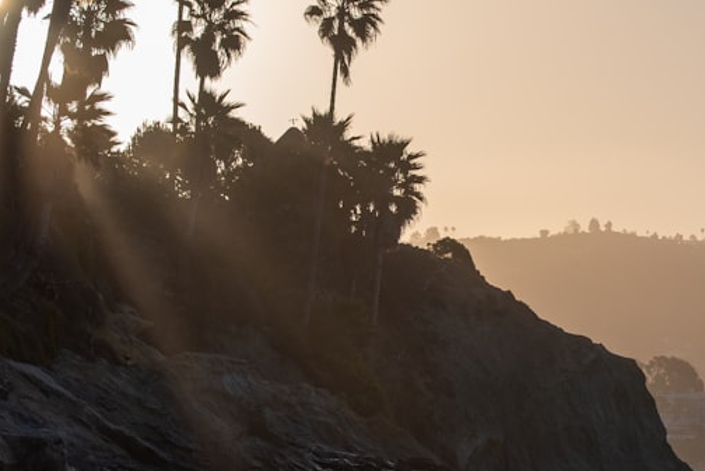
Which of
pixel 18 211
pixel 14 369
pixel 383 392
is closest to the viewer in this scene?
pixel 14 369

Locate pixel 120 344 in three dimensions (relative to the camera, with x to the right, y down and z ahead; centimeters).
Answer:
(-668, 316, 4091)

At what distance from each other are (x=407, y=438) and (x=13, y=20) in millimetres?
28806

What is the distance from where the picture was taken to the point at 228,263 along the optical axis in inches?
2343

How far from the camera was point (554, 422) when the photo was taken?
72.3m

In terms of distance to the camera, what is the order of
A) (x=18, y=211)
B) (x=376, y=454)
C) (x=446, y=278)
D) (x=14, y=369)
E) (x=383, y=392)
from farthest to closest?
(x=446, y=278)
(x=383, y=392)
(x=376, y=454)
(x=18, y=211)
(x=14, y=369)

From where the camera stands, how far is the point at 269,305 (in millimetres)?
58600

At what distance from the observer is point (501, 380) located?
70332 mm

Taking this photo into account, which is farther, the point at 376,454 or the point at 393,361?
the point at 393,361

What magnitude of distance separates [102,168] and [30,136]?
55.4 feet

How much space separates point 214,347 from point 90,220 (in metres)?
7.54

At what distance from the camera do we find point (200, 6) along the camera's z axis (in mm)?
59137

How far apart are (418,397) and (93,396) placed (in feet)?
95.9

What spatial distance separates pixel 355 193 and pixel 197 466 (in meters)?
32.8

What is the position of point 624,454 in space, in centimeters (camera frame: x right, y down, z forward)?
(1491, 1205, 7559)

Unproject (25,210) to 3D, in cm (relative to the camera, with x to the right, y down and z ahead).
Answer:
(-930, -72, 4047)

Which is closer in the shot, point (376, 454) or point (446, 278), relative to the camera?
point (376, 454)

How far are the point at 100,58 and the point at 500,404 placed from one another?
30309mm

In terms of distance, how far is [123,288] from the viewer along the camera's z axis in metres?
51.0

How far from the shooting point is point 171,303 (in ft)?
176

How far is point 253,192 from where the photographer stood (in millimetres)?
67728

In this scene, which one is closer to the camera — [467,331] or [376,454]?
[376,454]

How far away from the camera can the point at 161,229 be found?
58108mm
